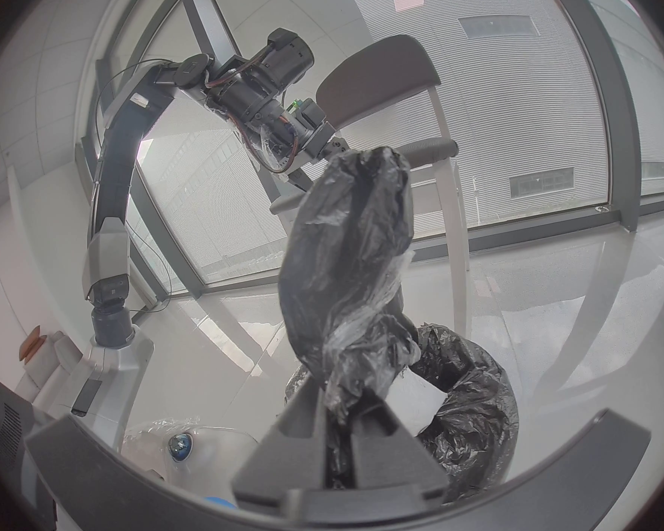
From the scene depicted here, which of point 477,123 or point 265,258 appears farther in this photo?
point 265,258

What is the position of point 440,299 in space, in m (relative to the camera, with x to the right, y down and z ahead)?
(0.355, 0.113, 0.582)

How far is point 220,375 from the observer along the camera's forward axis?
0.665 meters

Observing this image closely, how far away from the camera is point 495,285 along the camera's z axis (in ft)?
1.661

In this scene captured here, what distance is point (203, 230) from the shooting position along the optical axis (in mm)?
1199

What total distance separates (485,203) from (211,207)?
1.426 meters

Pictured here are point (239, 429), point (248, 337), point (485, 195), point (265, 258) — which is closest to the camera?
point (239, 429)

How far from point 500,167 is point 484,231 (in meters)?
0.259

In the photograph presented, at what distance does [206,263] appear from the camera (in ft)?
4.505

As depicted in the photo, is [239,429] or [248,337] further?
[248,337]

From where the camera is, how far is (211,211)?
1.080 m

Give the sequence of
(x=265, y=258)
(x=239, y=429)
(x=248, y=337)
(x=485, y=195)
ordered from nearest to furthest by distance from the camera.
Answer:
(x=239, y=429) → (x=485, y=195) → (x=248, y=337) → (x=265, y=258)

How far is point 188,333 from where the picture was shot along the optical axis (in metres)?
1.081

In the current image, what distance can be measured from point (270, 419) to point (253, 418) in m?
0.054

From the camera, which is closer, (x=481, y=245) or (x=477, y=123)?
(x=477, y=123)

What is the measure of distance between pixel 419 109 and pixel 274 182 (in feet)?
2.050

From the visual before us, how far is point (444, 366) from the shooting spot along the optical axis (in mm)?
198

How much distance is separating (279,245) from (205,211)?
1.917ft

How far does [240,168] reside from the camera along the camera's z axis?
2.826ft

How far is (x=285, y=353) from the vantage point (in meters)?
0.664

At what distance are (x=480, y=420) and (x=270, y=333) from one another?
0.798 meters

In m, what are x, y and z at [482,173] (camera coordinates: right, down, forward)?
(0.558, -0.341, 0.562)

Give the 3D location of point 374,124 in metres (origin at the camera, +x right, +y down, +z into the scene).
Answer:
(0.144, -0.479, 0.563)
